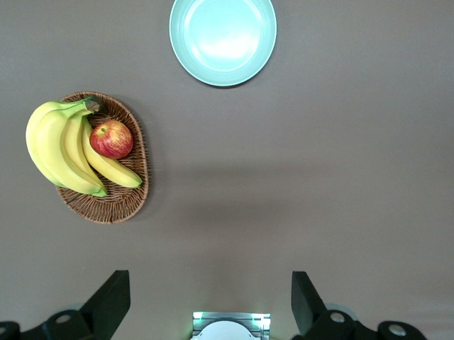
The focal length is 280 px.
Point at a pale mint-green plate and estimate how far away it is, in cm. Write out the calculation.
Pixel: (223, 39)
Edges: (171, 43), (274, 43)
Size in pixels = 274 - 171 = 103 px
True size ≈ 19.3 cm
Distance = focal length * true size / size in pixels = 280 * 19.3 / 103 = 52.5 cm
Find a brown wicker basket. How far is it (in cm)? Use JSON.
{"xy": [122, 203], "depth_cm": 60.6}
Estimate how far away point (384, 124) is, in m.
0.556
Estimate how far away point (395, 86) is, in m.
0.537
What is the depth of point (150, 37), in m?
0.528
